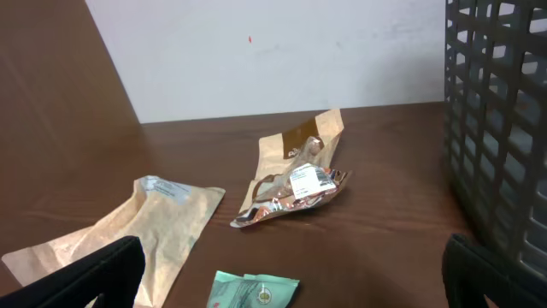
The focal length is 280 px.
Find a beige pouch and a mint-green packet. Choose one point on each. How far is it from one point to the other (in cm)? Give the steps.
Beige pouch: at (164, 215), depth ≈ 34.8 cm
Mint-green packet: at (251, 291), depth ≈ 23.2 cm
Difference across the image ≈ 12.6 cm
Depth difference = 34.8 - 23.2 = 11.6 cm
Straight-line distance = √(difference across the image² + depth difference²) = √(12.6² + 11.6²) = 17.1 cm
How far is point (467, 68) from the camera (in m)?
0.245
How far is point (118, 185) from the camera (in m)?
0.492
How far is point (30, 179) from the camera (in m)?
0.487
